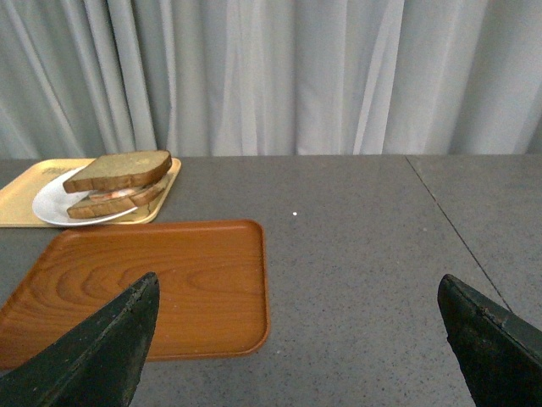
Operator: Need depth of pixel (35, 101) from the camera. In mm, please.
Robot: I'd estimate 687 mm.
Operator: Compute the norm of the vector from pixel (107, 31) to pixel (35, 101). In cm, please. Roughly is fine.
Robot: About 23 cm.
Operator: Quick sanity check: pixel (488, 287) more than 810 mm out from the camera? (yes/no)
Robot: no
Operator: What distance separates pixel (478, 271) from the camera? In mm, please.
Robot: It's 439 mm away.
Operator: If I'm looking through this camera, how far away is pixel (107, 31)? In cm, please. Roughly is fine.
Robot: 60 cm from the camera.
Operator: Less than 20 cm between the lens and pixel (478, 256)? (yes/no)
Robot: no
